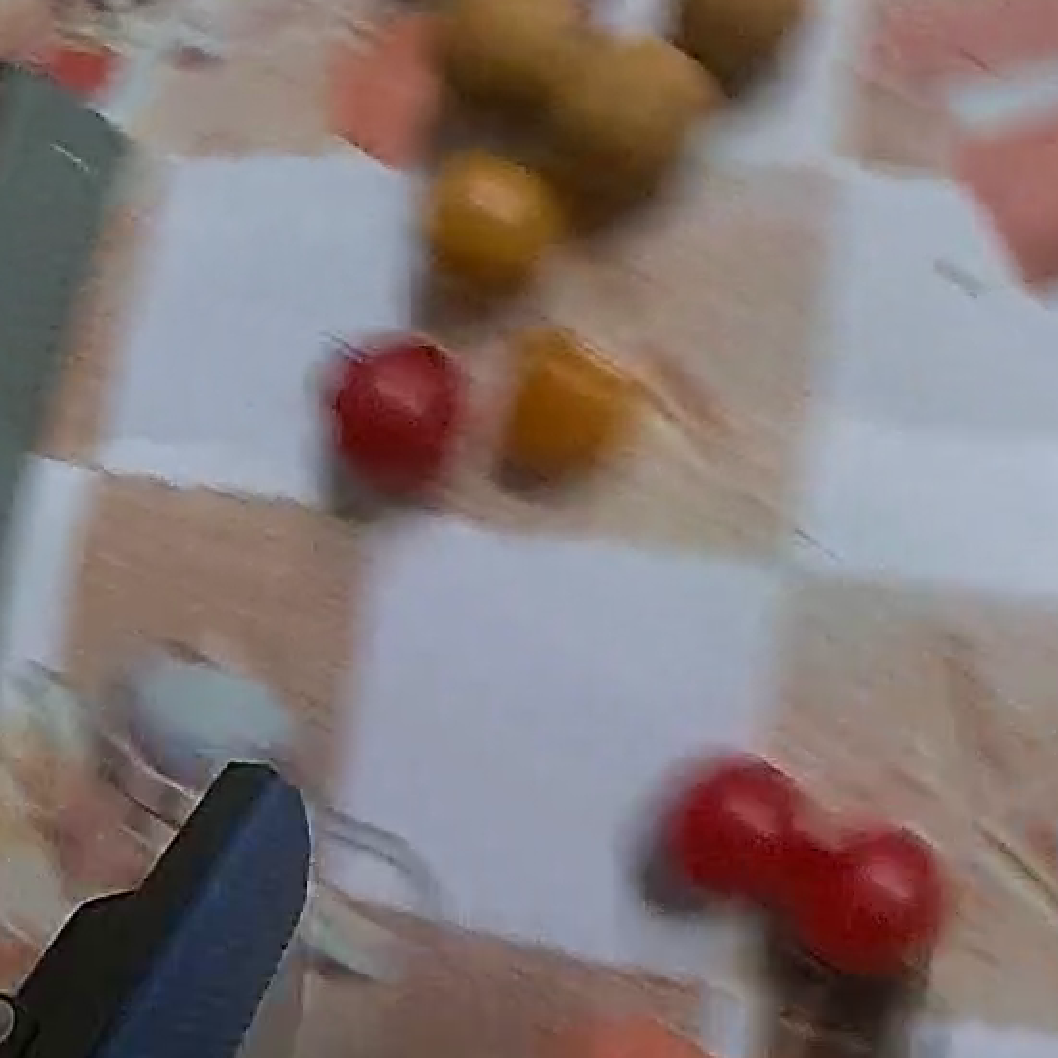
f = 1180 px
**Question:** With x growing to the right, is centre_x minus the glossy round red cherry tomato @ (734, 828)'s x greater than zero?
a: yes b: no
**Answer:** b

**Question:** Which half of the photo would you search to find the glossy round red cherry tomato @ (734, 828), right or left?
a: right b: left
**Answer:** a

